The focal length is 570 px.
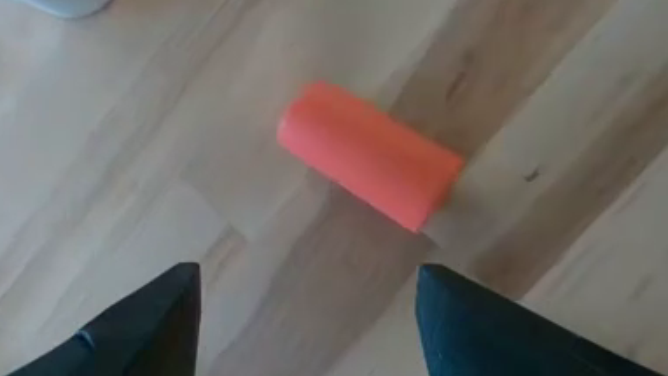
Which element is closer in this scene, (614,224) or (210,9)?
(614,224)

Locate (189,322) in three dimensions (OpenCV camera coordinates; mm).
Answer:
(-24, 23, 92)

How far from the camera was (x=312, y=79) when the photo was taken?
0.748 feet

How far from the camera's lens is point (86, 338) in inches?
2.72

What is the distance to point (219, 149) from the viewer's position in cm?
23.3

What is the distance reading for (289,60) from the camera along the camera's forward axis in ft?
0.756

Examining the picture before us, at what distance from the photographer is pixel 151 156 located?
9.39 inches

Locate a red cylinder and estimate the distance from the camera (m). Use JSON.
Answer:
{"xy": [369, 156], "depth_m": 0.196}

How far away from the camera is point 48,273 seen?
0.244 m

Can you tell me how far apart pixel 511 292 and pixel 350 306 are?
58 millimetres

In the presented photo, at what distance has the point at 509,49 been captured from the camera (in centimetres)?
21.5

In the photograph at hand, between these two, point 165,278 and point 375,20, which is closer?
point 165,278

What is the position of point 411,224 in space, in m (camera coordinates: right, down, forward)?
(0.026, 0.012, 0.196)

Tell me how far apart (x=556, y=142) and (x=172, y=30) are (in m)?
0.161

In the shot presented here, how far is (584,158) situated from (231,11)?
5.83 inches

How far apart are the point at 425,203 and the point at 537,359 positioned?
0.118 m

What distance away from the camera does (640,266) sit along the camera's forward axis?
0.202m
